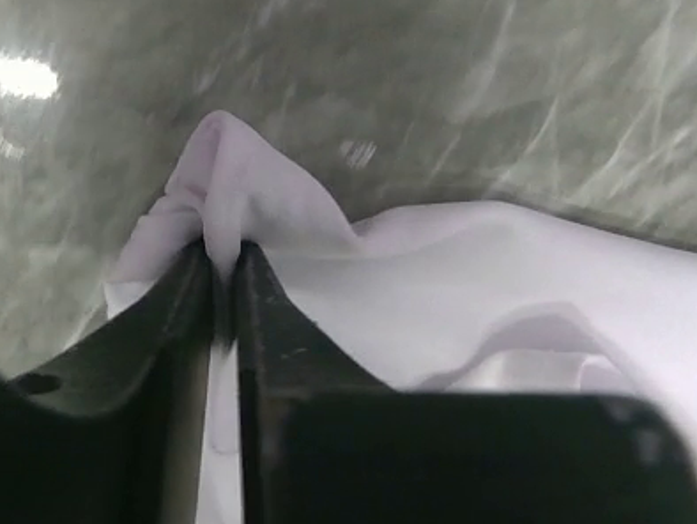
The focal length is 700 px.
> How far are the fingers' ends from the cloth at pixel (460, 294) in millimeters? Roughly is fine. Digits only.
60
